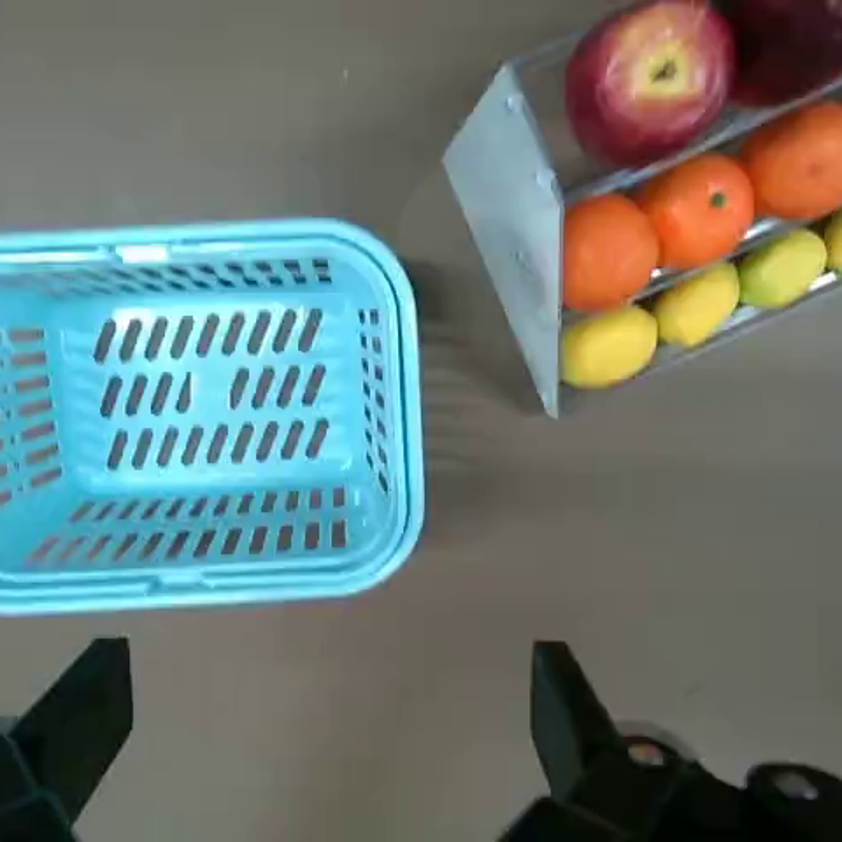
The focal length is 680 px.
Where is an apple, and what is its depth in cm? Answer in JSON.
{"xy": [651, 74], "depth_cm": 32.1}
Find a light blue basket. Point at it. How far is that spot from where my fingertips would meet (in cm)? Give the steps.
Where the fingertips would meet: at (335, 651), depth ≈ 15.6 cm
Light blue basket: at (144, 416), depth ≈ 59.2 cm
Ahead = object depth - fingertip depth = 59.2 - 15.6 = 43.6 cm
Right of the fingertips ≈ -18.9 cm
Down from the fingertips ≈ -6.3 cm
Distance = √(ahead² + right² + down²) = √(43.6² + (-18.9)² + (-6.3)²) = 47.9 cm
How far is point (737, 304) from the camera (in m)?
0.586
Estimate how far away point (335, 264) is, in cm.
43.2
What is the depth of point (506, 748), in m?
0.659
